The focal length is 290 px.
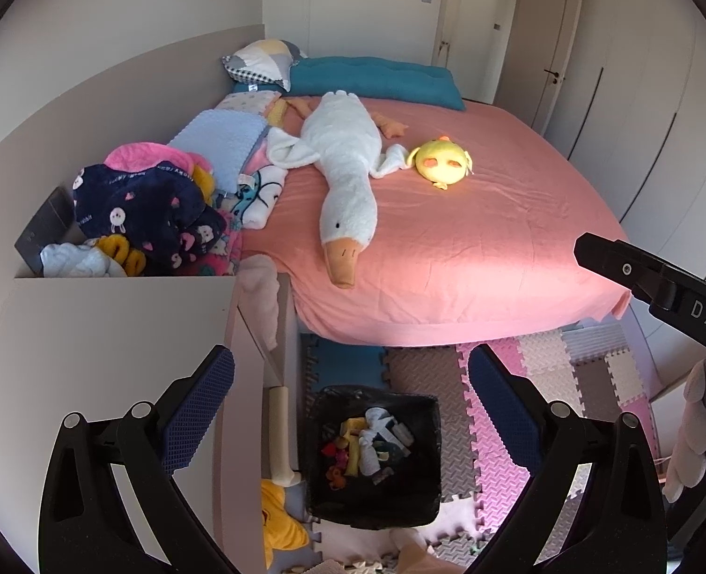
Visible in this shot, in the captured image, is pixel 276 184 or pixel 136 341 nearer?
pixel 136 341

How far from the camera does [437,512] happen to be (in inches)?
20.42

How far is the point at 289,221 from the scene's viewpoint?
71.6 cm

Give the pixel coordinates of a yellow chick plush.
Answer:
(443, 161)

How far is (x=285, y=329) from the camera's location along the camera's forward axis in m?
0.61

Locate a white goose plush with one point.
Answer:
(347, 173)

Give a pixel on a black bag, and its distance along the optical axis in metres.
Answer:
(321, 492), 0.692 metres

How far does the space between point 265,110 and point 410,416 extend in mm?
1321

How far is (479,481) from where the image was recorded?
0.74 meters

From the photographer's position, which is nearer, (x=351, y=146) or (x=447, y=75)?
(x=351, y=146)

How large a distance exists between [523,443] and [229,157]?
81.4cm

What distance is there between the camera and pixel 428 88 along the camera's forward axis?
140.6cm

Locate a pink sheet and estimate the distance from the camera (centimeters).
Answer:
[492,220], 81.9 centimeters

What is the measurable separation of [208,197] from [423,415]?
76.9 cm

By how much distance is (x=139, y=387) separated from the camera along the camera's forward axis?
194 millimetres

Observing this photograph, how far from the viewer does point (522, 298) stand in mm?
821

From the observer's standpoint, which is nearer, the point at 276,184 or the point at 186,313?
the point at 186,313

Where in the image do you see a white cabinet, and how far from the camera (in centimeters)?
[118,351], 20.9 centimeters

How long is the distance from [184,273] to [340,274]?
325 millimetres

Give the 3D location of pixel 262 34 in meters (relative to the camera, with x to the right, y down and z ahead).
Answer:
(-0.776, -2.125, 1.661)

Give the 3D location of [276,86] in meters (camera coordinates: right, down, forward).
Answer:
(-0.420, -1.087, 1.261)

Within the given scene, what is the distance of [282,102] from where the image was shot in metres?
1.20
